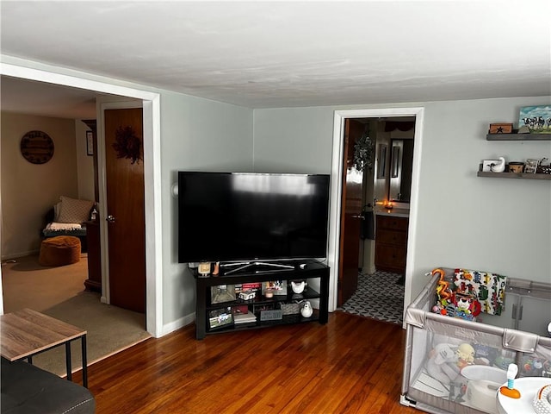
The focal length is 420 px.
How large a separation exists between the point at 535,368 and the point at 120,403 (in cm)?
263

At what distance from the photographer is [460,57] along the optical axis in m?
2.17

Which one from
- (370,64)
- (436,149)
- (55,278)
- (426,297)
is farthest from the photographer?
(55,278)

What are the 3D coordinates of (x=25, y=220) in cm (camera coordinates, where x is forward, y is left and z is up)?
(680, 405, -22)

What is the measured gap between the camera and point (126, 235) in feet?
14.2

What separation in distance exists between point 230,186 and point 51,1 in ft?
8.10

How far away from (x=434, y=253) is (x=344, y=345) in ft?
3.94

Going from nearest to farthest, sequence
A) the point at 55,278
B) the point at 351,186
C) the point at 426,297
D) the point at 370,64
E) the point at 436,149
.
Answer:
the point at 370,64 → the point at 426,297 → the point at 436,149 → the point at 351,186 → the point at 55,278

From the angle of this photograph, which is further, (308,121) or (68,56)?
(308,121)

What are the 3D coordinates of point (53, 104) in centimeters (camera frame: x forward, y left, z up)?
(539, 285, 131)

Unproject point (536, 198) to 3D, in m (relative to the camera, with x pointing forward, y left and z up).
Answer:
(3.47, -2.16, 0.07)

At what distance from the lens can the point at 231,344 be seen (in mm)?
3750

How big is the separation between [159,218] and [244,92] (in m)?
1.33

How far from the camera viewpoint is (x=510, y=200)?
11.7 ft

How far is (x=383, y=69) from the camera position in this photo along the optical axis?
8.21 ft

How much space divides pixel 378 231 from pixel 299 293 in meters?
2.29

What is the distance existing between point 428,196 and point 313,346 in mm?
1739

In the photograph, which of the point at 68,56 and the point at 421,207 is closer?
the point at 68,56

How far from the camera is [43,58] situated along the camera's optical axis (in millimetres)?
2508

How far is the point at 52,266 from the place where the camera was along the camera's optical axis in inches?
241

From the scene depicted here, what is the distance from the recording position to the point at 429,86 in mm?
3053

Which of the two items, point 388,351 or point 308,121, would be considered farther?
point 308,121

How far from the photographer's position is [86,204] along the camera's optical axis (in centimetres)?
702
